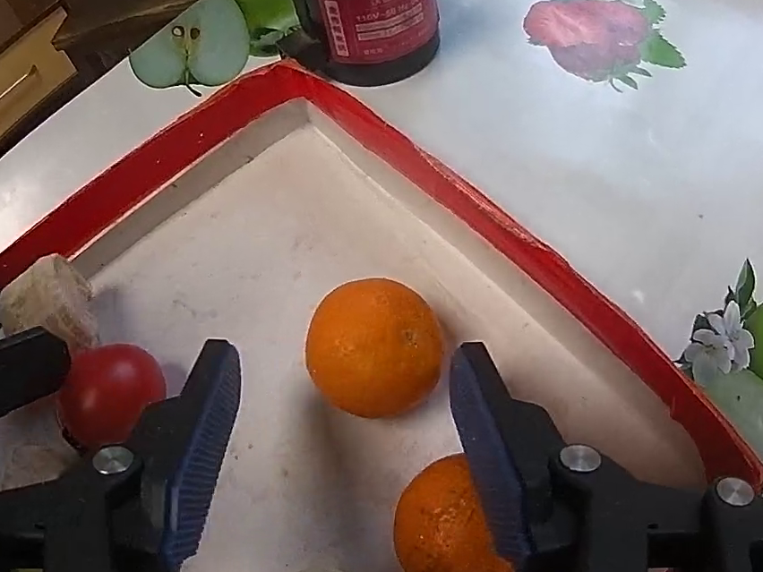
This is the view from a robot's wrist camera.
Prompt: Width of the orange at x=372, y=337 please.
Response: 3.4 centimeters.

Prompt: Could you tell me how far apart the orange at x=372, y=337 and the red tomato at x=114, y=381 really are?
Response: 7.2 centimeters.

